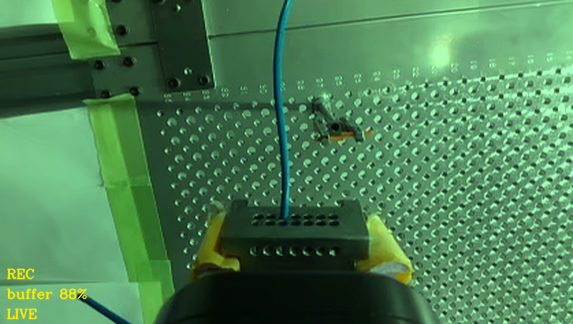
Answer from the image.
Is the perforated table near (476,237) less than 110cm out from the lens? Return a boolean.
true

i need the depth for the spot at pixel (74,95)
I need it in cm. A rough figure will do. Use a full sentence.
The distance between the lens and the spot at pixel (74,95) is 43cm.

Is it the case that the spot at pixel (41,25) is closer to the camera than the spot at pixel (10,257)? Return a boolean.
true

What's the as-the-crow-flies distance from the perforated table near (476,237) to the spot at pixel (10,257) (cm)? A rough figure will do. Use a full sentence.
The estimated distance from the spot at pixel (10,257) to the perforated table near (476,237) is 55cm.

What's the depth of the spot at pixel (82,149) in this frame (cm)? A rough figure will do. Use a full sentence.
From the viewpoint of this photo, the spot at pixel (82,149) is 45cm away.

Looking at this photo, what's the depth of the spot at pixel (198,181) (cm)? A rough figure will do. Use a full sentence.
The estimated depth of the spot at pixel (198,181) from the camera is 46cm.

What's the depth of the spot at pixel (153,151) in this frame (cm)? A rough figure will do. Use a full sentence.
In camera coordinates, the spot at pixel (153,151) has a depth of 45cm.

